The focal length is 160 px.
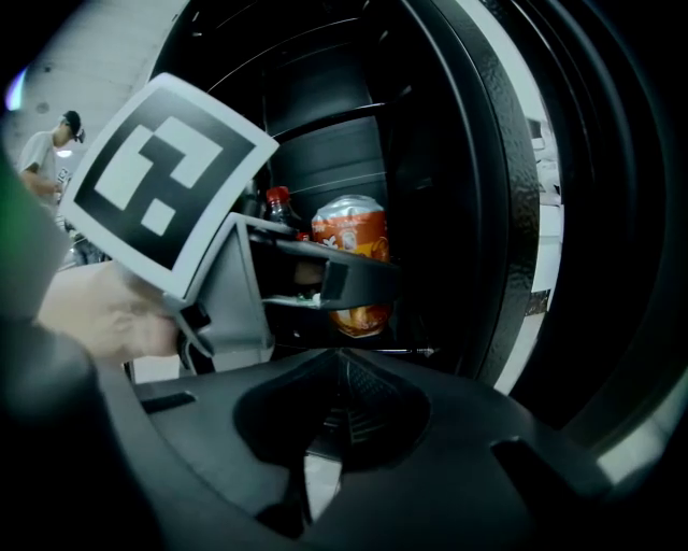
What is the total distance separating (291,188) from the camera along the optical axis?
357 millimetres

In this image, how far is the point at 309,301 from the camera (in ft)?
0.32

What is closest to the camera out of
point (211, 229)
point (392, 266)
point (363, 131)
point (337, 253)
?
point (211, 229)

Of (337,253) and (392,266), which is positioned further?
(392,266)

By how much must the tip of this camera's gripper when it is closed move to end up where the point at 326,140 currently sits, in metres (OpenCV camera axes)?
(-0.033, -0.347, 0.195)

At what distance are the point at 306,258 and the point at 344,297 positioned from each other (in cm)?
3.3

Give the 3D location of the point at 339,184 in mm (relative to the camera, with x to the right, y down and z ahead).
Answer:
(-12, -193, 330)

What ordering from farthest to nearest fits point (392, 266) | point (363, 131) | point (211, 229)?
1. point (363, 131)
2. point (392, 266)
3. point (211, 229)

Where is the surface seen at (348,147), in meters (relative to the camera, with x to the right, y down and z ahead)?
(0.010, -0.268, 0.299)

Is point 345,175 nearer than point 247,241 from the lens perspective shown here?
No

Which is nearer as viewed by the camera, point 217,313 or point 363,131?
point 217,313

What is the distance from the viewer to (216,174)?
61 millimetres

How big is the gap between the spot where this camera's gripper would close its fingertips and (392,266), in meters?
0.07

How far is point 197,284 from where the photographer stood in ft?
0.21

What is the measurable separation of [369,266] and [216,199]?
0.308 feet

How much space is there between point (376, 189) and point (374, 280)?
278 millimetres

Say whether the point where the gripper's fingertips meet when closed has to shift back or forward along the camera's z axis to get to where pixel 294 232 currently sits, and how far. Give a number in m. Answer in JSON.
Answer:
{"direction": "back", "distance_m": 0.022}

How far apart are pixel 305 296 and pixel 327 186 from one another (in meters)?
0.32

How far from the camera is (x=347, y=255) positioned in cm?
9.8

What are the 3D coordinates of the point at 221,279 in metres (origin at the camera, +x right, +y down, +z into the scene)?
(-0.063, 0.003, 0.072)

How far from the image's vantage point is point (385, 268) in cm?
11.1

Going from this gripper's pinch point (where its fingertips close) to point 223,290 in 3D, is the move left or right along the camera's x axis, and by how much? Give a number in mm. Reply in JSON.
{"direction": "left", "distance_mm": 56}

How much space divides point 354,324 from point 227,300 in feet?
0.30

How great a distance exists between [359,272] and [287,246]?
4.6cm

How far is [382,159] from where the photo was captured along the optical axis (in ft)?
0.97

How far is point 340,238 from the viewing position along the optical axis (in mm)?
115

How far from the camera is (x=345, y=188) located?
0.33 meters
